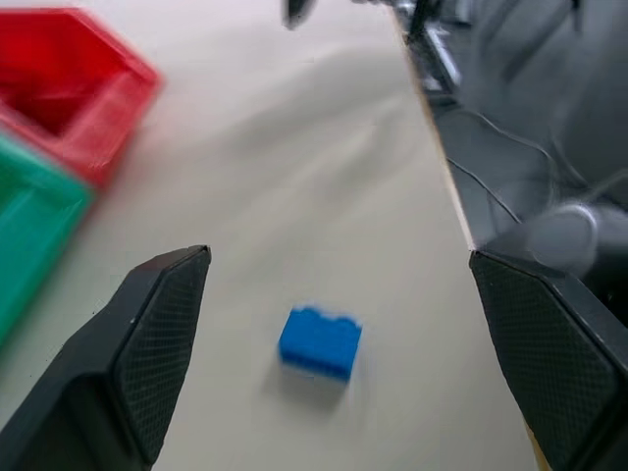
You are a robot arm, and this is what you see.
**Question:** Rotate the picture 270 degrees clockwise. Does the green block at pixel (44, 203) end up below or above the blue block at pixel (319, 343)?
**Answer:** Below.

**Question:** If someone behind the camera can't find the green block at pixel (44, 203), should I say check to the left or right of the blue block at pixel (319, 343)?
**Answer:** Left.

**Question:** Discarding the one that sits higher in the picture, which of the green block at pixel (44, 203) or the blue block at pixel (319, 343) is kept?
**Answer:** The blue block.

